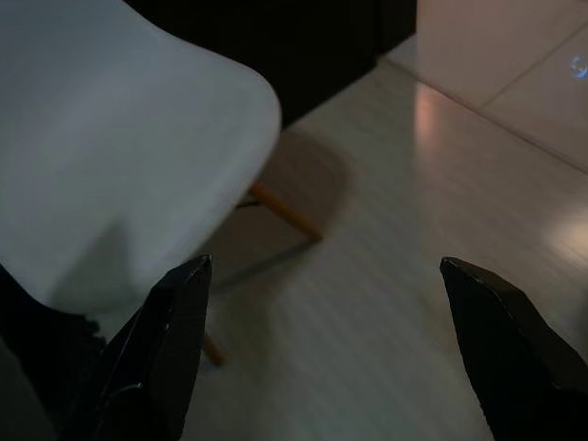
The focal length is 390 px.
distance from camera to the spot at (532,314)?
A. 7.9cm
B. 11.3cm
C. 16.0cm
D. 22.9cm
A
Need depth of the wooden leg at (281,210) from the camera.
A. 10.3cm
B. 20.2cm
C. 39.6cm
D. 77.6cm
D
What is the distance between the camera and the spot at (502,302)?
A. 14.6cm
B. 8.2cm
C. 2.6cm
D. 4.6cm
B
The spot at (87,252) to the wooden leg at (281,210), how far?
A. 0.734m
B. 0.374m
B
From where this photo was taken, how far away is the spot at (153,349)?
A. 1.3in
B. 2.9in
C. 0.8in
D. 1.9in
B
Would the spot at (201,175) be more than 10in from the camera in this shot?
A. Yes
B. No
A
